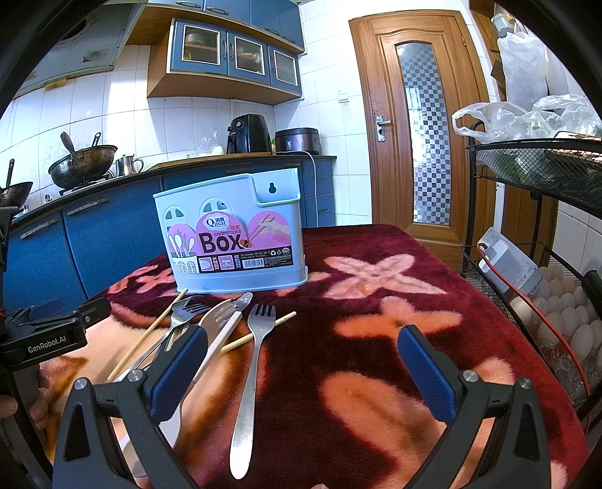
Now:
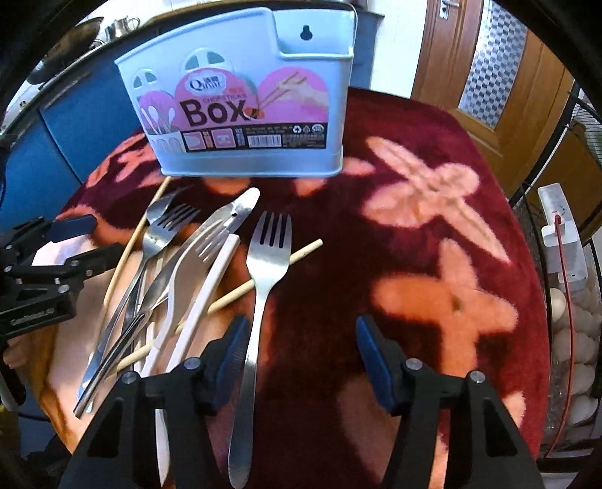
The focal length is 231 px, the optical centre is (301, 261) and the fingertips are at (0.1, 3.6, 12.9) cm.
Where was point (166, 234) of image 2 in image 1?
[188, 315]
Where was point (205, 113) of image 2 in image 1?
[214, 243]
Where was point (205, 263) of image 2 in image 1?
[218, 326]
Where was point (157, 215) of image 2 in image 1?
[180, 307]
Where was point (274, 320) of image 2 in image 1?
[267, 353]
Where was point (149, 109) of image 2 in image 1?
[176, 237]
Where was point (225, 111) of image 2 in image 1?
[228, 242]
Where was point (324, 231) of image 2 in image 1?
[297, 308]
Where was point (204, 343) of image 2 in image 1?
[216, 371]
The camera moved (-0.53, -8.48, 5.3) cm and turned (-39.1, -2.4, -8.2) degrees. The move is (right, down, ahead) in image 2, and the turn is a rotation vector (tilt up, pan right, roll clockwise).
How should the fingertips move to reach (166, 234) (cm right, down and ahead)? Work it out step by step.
In image 1: (188, 315)
Lens distortion: too large to triangulate
Depth ≈ 13.6 cm
Right of the camera ≈ -9.1 cm
Down from the camera ≈ -1.8 cm
From the fingertips = (right, down, depth) − fingertips = (-9.1, -1.8, 13.6) − (0.1, 3.6, 12.9) = (-9.2, -5.4, 0.7) cm
Between the fingers? no
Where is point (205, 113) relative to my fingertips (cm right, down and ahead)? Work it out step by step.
In image 1: (214, 243)
Lens distortion: too large to triangulate
Depth ≈ 13.8 cm
Right of the camera ≈ -7.3 cm
Down from the camera ≈ -11.2 cm
From the fingertips = (right, down, depth) − fingertips = (-7.3, -11.2, 13.8) − (0.1, 3.6, 12.9) = (-7.4, -14.8, 0.9) cm
Between the fingers? no
